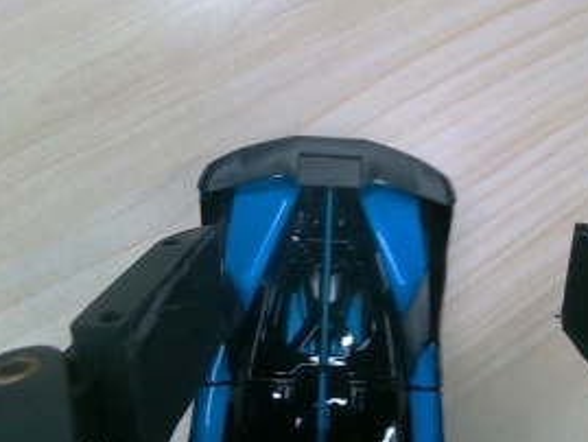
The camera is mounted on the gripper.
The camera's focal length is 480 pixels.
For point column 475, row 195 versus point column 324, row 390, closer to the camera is point column 324, row 390.
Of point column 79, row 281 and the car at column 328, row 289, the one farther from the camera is point column 79, row 281.
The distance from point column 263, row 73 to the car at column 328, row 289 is 9.3 cm.
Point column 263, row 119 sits 17.1 cm from the camera.
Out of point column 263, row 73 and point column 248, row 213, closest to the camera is point column 248, row 213.
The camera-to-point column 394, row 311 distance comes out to 12.1 cm.
